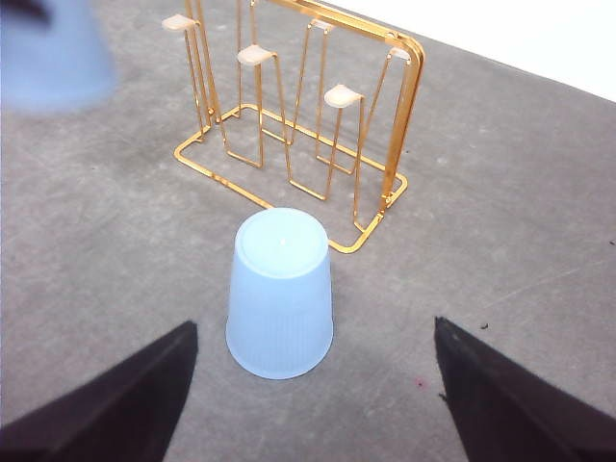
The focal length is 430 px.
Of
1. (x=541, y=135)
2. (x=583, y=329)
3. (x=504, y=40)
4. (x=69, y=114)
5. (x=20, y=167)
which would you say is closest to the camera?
(x=583, y=329)

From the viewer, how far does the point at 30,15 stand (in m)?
0.23

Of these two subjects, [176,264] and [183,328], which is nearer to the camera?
[183,328]

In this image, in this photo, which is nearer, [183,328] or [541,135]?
[183,328]

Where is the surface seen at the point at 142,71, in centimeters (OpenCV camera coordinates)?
(-22.8, -20.8, 57.6)

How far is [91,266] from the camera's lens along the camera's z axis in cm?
37.0

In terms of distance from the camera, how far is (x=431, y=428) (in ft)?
0.99

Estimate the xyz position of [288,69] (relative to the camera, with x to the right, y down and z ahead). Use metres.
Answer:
(-0.039, -0.224, 0.611)

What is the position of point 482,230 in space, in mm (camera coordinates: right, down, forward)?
(164, 1, 430)

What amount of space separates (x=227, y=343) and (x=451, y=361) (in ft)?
0.81

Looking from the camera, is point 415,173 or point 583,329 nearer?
point 583,329

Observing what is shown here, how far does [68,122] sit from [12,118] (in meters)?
0.06

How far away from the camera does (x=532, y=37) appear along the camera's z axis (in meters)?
0.62

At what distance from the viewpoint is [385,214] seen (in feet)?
1.43

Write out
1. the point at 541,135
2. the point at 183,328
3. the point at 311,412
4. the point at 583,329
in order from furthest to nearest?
the point at 541,135 → the point at 583,329 → the point at 311,412 → the point at 183,328

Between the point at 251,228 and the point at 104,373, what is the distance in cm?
18.0

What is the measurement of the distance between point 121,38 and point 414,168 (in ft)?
1.53

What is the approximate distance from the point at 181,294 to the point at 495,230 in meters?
0.30

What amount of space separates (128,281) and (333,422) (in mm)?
200

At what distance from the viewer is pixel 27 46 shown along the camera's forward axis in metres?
0.23

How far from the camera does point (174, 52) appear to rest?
2.018 feet

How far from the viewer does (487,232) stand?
429mm

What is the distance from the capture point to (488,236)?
0.43 m
